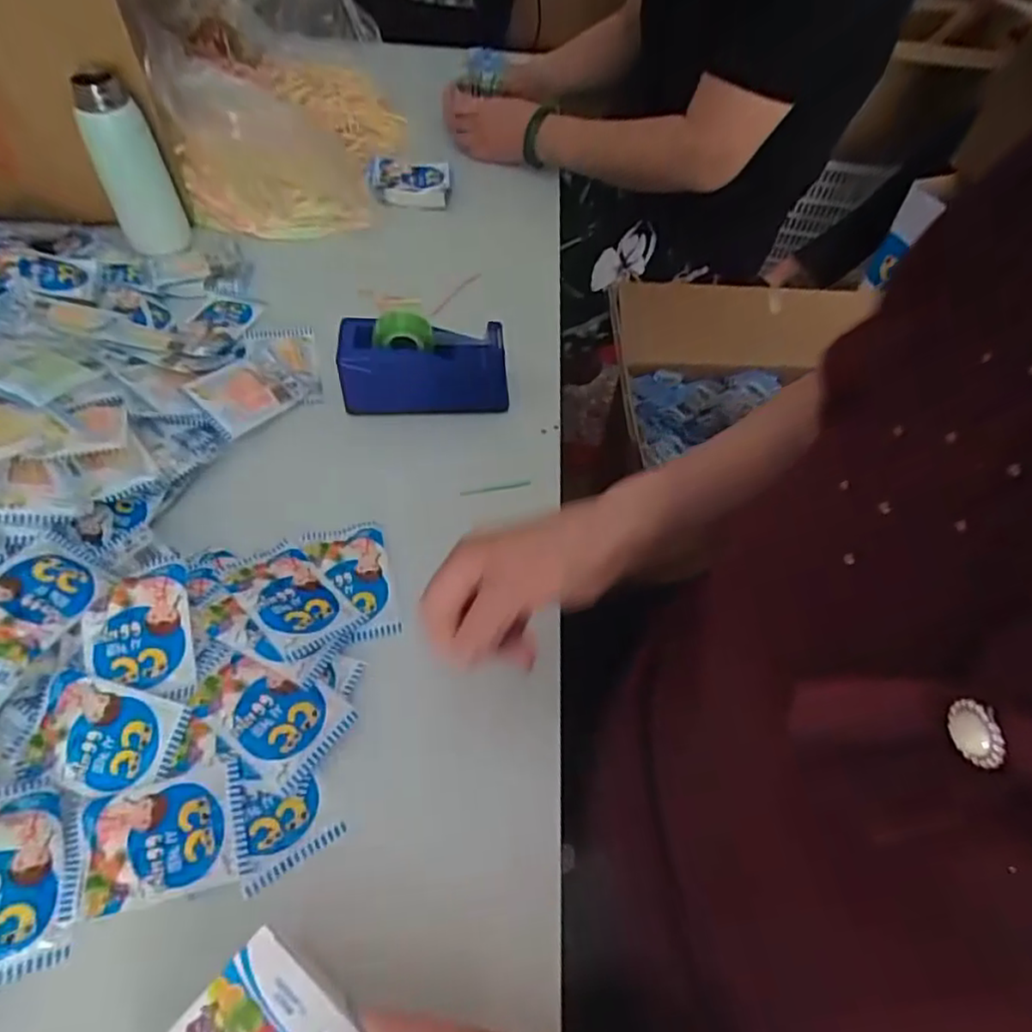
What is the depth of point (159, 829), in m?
0.378
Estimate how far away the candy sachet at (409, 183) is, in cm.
80.4
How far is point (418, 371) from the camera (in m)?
0.562
